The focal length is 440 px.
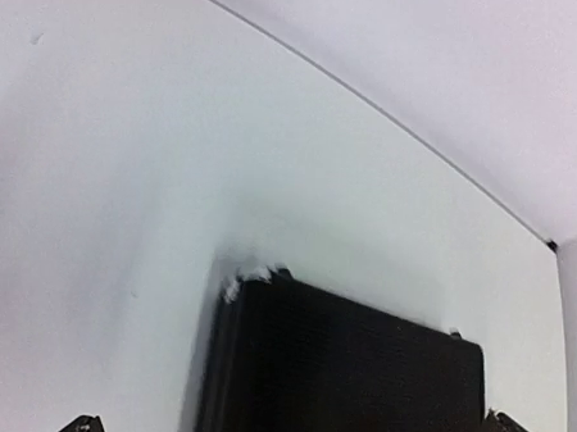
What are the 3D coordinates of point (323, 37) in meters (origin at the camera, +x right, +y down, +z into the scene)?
(0.046, -0.236, 0.545)

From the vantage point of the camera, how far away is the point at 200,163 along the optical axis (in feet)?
1.308

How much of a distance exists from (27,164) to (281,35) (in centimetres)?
37.5

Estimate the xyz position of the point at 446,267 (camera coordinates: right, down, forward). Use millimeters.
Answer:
(211, 68, 555)

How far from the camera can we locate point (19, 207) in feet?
0.949

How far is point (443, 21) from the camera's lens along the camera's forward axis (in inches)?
19.09

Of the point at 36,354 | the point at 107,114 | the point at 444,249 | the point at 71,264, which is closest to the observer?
the point at 36,354

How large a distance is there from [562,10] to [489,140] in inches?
10.12

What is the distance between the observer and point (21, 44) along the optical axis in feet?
1.088

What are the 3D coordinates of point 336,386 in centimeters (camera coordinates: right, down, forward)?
(3.7, 13.0, 31.5)

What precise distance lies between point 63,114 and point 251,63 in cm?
23.3

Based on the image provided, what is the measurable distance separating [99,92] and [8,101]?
86 mm

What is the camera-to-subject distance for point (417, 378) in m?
0.365

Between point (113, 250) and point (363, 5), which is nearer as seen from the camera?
point (113, 250)

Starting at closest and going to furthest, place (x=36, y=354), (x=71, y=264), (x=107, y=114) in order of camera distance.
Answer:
(x=36, y=354), (x=71, y=264), (x=107, y=114)

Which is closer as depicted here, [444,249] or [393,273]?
[393,273]

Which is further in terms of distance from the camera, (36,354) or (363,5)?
(363,5)

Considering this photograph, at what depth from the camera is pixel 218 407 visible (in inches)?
10.81

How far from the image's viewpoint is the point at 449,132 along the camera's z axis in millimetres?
649

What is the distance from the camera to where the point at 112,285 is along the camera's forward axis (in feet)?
1.021

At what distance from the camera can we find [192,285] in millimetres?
350

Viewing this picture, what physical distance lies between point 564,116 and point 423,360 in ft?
1.472

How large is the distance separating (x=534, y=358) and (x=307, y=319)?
20.15 inches
